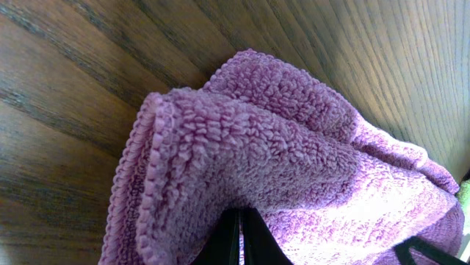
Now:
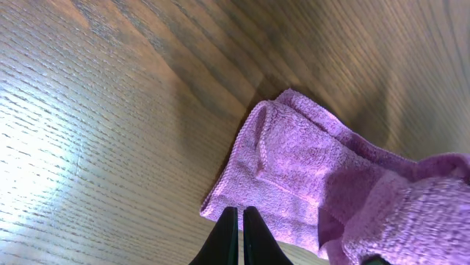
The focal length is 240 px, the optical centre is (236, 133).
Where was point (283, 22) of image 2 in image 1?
out of view
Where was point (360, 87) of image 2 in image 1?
[305, 11]
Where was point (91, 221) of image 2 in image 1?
out of view
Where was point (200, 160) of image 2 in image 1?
out of view
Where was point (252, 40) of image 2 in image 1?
out of view
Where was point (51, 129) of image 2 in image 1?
out of view
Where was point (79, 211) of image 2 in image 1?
out of view
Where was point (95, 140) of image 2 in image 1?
out of view
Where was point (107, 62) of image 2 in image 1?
out of view
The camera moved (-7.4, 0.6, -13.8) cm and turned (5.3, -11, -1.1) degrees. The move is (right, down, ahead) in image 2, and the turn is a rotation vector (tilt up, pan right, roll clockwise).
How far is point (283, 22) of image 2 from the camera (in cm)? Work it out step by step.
Same point in image 1: out of view, so can't triangulate
Depth by eye: about 17.6 cm
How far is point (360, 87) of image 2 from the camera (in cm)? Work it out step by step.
Same point in image 1: (305, 11)
Lens distortion: small
Without the rotation = (305, 11) rotated by (-5.3, 11, 1.1) degrees = (356, 31)
Shift in y = 31 - 87 = -56 px
Pixels from centre = 31 - 133 = -102 px
Depth = (focal length * move down - pixels from centre * move ahead) / shift = (240 * 0.6 - (-102) * (-13.8)) / (-56) = (144 - 1407.6) / (-56) = -1263.6 / (-56) = 22.6 cm
